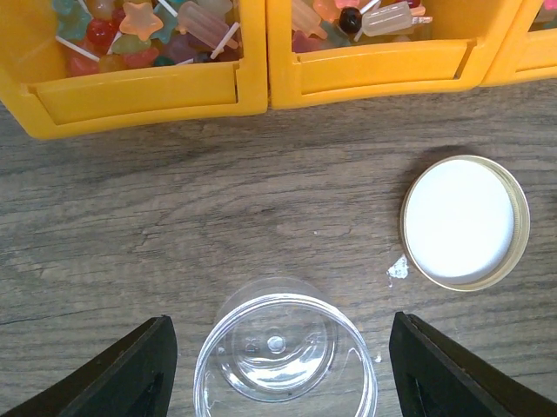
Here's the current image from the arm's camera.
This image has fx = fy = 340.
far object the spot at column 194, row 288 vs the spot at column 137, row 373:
the spot at column 194, row 288
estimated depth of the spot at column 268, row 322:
21.0 cm
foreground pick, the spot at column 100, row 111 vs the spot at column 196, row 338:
the spot at column 100, row 111
